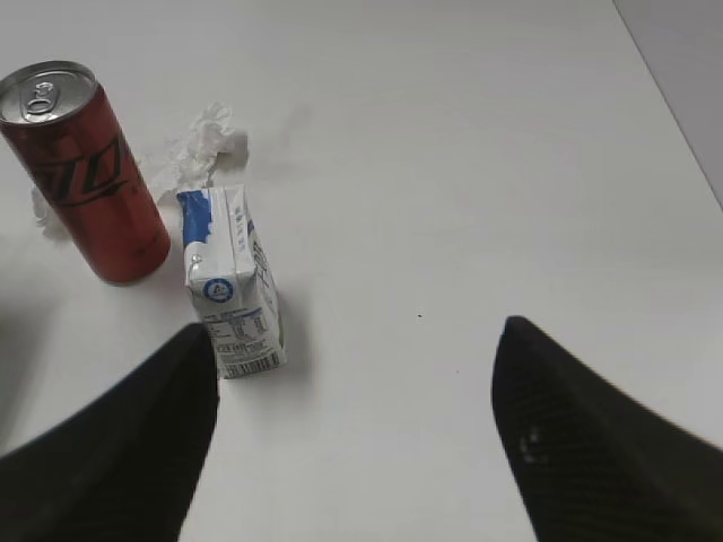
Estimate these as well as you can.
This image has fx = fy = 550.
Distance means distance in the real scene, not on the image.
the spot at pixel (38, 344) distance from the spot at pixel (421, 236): 25.9 centimeters
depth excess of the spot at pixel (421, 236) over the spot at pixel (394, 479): 10.6 centimeters
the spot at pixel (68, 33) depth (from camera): 57.6 centimeters
